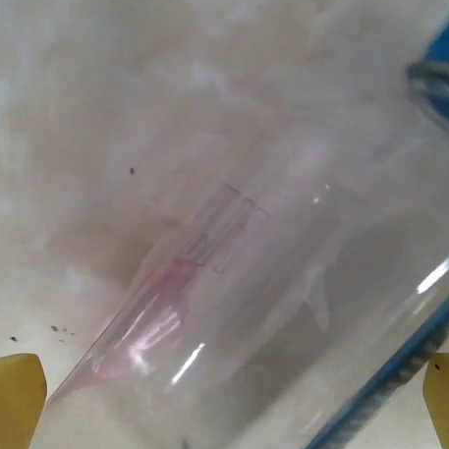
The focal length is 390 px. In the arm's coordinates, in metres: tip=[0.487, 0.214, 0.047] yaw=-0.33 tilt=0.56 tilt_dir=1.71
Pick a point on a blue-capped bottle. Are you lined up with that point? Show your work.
Blue-capped bottle: at (310, 283)
Going straight down, the gripper lands at: (263, 339)
Offset right in the picture ≈ 0.016 m
Offset up in the picture ≈ 0.018 m
Picture right, in the arm's axes = (cos(yaw), sin(yaw)) = (cos(-0.33), sin(-0.33)) = (0.946, -0.324)
Picture up, in the arm's axes = (-sin(yaw), cos(yaw)) = (0.324, 0.946)
Move = offset right × picture right + offset up × picture up = 0.016 × (0.946, -0.324) + 0.018 × (0.324, 0.946) = (0.021, 0.012) m
New position = tip + move = (0.487, 0.214) + (0.021, 0.012) = (0.508, 0.226) m
Length of the move = √(0.021² + 0.012²) = 0.024 m
Lined up (within 0.02 m)? 0.024 ≥ 0.02, so no
